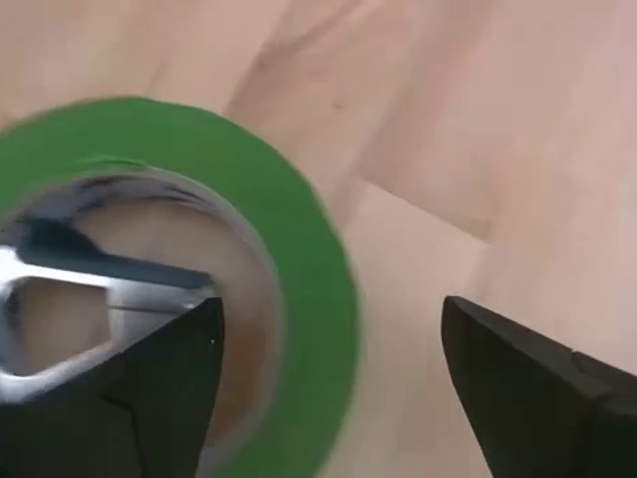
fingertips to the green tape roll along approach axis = 15 mm.
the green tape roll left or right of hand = Left.
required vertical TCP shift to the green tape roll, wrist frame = 43 mm up.
